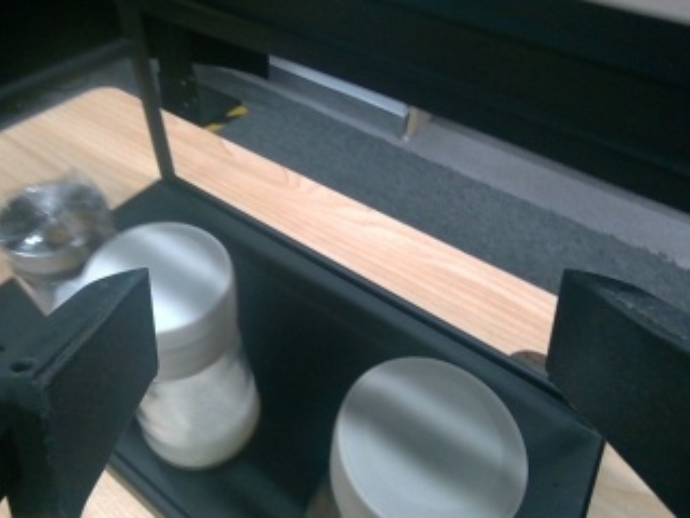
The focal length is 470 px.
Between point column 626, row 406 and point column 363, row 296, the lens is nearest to point column 626, row 406.
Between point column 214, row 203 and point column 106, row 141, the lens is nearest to point column 214, row 203.
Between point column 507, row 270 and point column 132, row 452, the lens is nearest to point column 132, row 452.
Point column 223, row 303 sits 0.20 meters from the camera.
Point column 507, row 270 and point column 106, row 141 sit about 1.11 meters from each other.
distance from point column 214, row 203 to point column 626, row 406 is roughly 0.39 meters
